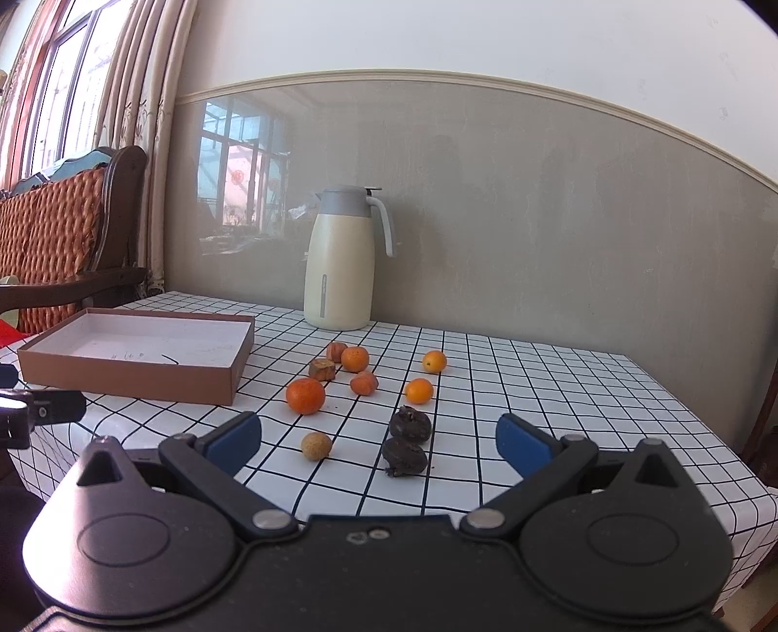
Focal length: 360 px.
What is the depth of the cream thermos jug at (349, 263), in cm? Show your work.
Physical size ≈ 26.7 cm
Edge pixels: (343, 330), (358, 187)
Size in pixels = √((358 - 343)² + (330 - 187)²) = 144 px
Distance = focal length · physical size / size in pixels = 360 · 26.7 / 144 = 66.8 cm
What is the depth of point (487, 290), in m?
0.74
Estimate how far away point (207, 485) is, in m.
0.06
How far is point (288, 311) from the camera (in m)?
0.78
